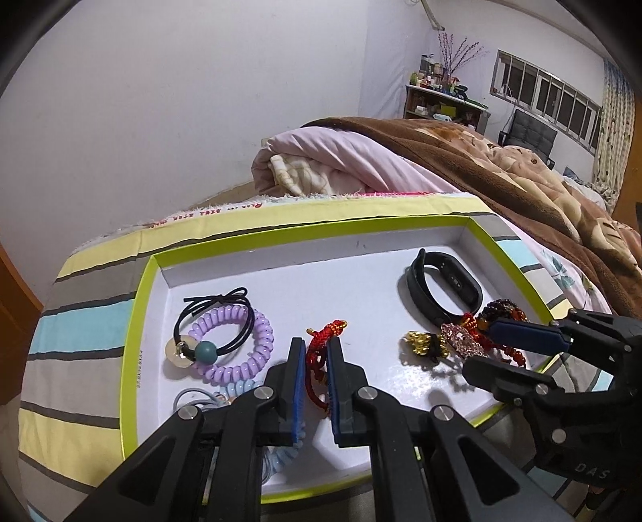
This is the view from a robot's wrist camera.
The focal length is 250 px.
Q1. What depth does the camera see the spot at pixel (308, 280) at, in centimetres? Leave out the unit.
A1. 18.0

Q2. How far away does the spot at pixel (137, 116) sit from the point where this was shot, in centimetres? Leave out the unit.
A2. 59.0

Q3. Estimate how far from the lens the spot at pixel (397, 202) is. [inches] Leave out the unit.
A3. 10.5

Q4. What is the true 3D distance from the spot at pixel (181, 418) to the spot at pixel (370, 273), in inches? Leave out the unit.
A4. 6.3

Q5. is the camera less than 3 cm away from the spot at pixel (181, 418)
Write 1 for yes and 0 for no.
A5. 0

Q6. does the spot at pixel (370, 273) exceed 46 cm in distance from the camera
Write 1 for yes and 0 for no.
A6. 0

